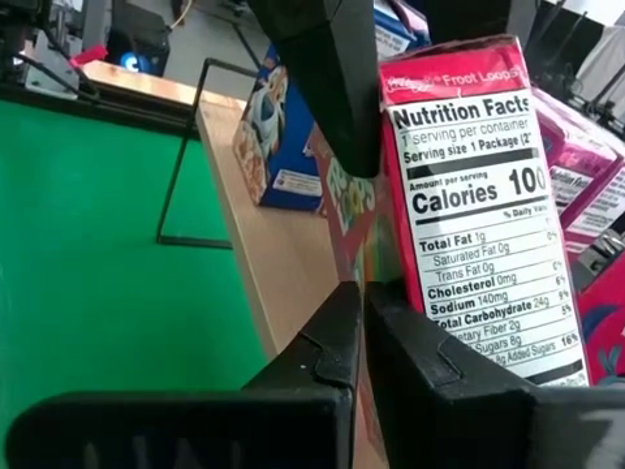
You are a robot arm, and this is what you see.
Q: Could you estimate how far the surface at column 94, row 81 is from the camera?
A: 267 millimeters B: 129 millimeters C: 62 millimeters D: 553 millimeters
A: D
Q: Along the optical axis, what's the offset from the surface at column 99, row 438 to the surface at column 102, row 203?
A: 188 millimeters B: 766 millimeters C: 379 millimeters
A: C
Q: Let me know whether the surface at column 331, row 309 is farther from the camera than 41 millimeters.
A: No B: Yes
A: B
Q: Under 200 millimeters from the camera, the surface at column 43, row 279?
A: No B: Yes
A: A
